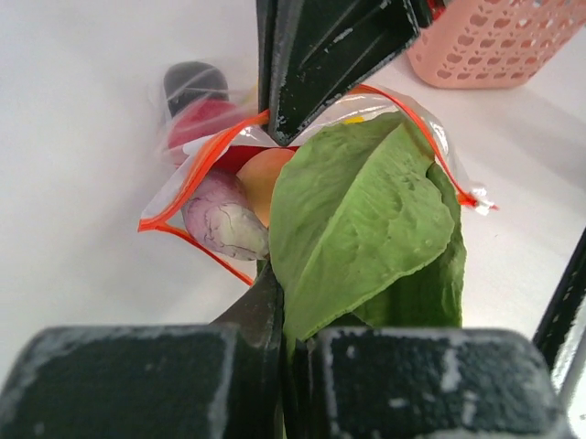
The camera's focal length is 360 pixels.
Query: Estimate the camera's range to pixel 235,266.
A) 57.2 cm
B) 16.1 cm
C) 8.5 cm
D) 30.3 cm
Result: D
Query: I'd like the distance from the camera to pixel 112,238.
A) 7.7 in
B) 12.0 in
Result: B
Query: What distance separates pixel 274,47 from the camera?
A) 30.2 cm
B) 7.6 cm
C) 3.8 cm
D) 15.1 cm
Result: D
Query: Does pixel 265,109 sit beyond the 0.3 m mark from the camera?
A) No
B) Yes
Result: A
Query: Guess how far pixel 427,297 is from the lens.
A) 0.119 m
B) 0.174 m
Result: A
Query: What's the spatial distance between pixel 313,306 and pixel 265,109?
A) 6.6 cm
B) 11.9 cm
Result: B
